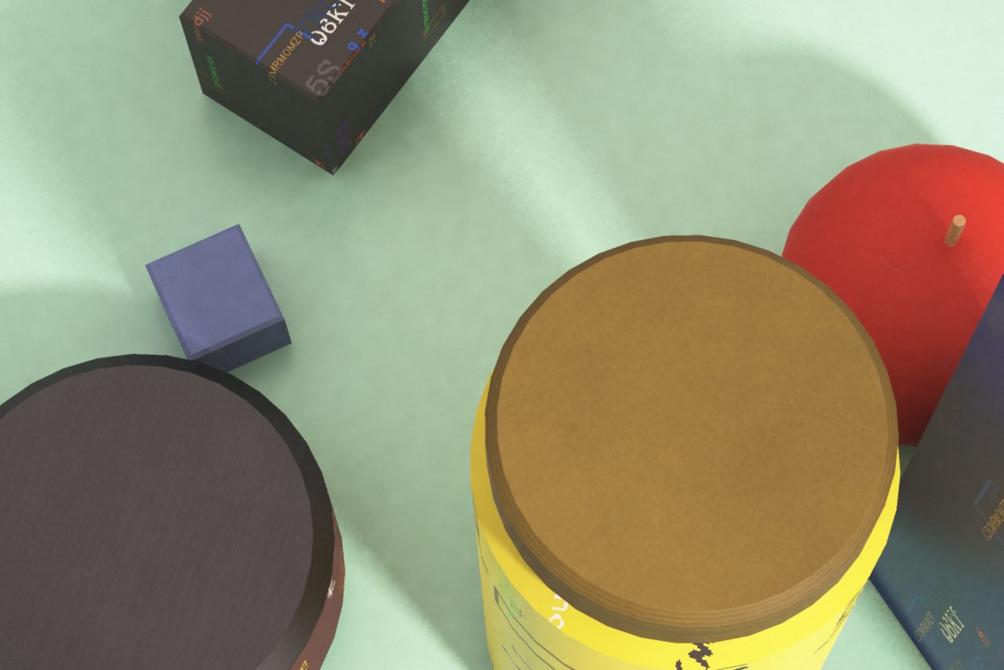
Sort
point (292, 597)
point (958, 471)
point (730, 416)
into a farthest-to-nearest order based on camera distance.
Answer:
point (292, 597), point (958, 471), point (730, 416)

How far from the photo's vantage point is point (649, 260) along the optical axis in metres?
0.369

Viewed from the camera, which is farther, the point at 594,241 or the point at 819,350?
the point at 594,241

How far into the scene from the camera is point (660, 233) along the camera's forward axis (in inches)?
20.71

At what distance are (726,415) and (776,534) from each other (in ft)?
0.068

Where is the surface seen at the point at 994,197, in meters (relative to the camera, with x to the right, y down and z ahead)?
(0.101, -0.028, 0.465)

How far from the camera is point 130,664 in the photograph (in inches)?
17.98

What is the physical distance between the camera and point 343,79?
0.501 m

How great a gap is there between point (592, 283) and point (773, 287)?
0.029 meters

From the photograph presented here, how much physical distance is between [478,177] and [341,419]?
67mm

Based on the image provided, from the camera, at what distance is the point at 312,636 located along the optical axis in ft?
1.524

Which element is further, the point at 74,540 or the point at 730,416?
the point at 74,540

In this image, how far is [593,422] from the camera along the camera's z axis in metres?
0.359

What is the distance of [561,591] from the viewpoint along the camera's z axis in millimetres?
359

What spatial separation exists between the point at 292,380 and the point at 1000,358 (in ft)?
0.658

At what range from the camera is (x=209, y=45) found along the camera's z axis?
1.666ft

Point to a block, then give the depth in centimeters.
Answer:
(220, 301), 50.3 centimeters

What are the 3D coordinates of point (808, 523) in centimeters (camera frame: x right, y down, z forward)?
(4.7, 2.9, 35.3)
